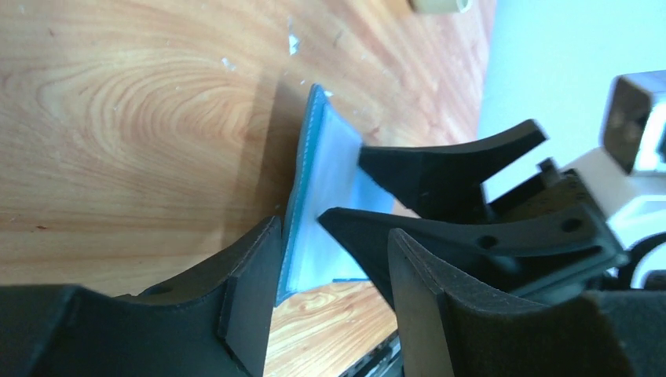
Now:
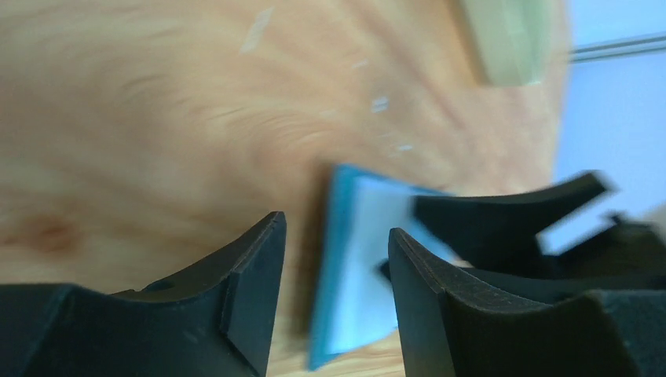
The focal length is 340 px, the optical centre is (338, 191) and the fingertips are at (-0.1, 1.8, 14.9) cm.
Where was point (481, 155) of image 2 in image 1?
[413, 90]
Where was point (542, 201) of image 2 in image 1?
[486, 150]
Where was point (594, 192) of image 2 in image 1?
[534, 142]
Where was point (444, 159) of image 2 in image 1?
[376, 98]
